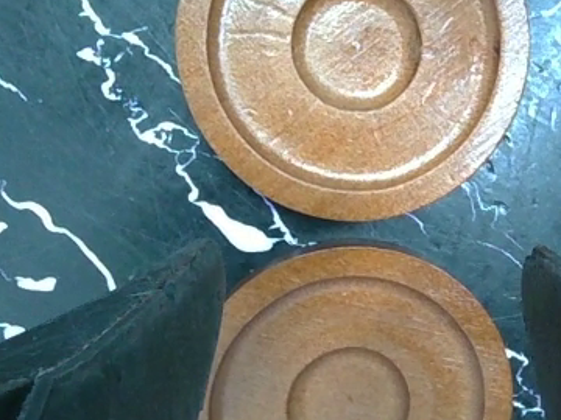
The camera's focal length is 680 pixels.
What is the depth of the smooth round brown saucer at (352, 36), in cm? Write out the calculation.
Physical span ~ 10.8 cm
Edge pixels: (176, 41), (527, 41)
Span in pixels = 527 - 176 = 351 px
Depth = focal length * physical span / span in pixels = 680 * 10.8 / 351 = 20.9 cm
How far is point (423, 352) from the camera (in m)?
0.223
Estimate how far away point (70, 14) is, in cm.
20.2
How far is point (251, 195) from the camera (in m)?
0.217
